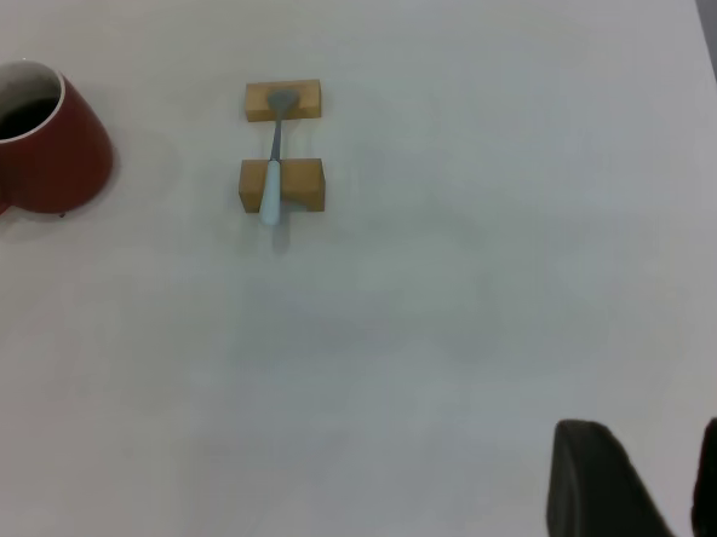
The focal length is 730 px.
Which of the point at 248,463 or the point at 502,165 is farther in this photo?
the point at 502,165

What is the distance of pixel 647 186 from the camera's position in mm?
563

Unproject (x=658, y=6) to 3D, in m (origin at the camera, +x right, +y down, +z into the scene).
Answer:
(0.266, -0.233, 0.661)

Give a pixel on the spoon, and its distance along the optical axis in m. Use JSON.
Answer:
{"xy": [273, 156], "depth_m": 0.578}

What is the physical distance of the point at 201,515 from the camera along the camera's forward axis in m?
0.456

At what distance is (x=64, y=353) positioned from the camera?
0.515 meters

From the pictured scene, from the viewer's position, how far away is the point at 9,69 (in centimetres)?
54.6

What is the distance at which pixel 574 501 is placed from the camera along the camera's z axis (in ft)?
0.322

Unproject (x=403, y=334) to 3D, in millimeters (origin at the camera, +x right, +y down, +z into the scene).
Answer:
(32, 46, 510)

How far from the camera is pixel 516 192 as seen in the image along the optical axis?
0.566 m

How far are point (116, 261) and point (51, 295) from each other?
0.051 m

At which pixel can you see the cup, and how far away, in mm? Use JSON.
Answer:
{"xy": [44, 149], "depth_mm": 515}

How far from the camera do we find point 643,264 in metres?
0.530

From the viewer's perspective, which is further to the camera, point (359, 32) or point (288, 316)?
point (359, 32)

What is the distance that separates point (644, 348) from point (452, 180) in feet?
0.615

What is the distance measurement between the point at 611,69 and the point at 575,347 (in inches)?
10.36

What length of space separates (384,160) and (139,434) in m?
0.275

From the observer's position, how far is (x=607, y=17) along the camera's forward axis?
2.155ft
